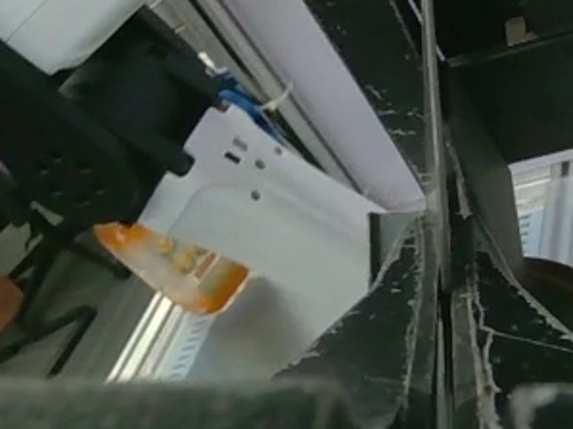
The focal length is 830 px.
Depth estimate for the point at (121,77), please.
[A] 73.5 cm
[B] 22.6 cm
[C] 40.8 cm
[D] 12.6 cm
C
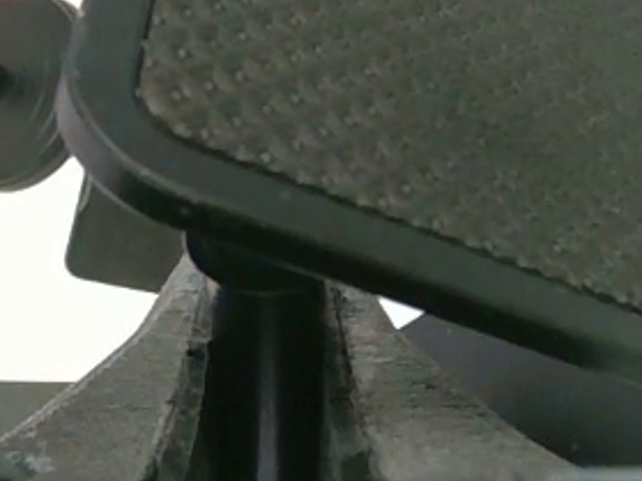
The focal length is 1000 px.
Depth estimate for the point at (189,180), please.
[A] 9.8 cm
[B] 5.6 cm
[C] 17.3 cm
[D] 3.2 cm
B
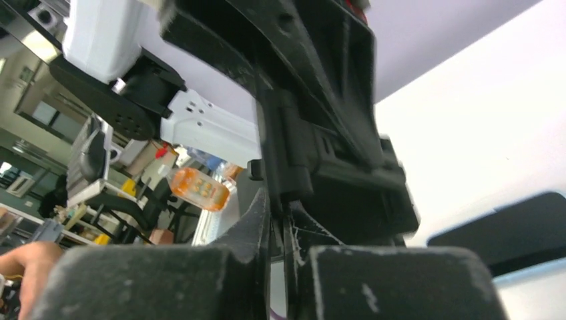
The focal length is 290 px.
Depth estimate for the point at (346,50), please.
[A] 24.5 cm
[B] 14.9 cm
B
